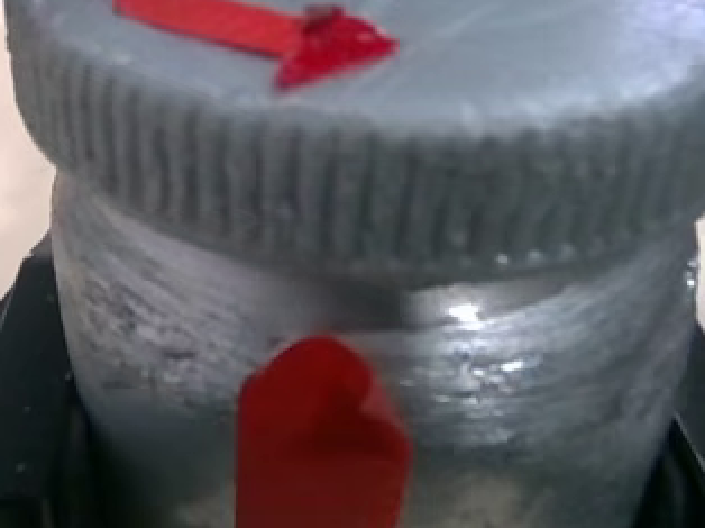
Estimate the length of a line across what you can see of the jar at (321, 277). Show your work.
Physical size ≈ 4.3 cm
Endpoints: (57, 277), (692, 277)
Apparent size = 692 − 57 = 635 px
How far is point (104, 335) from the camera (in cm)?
5.9
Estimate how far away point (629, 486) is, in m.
0.060
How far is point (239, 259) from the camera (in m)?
0.053
